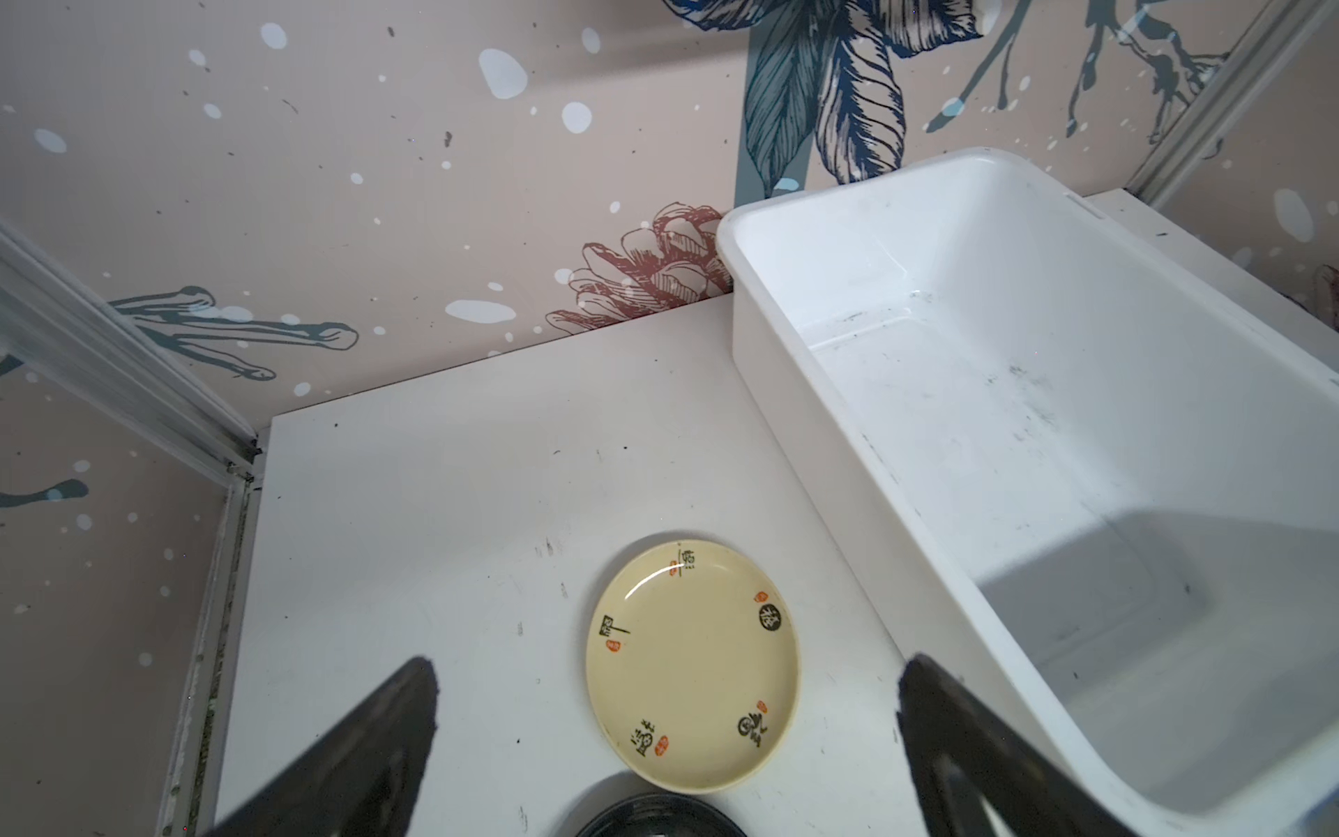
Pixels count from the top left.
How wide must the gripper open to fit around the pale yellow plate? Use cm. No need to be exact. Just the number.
15
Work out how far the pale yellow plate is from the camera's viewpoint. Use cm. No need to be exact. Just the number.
35
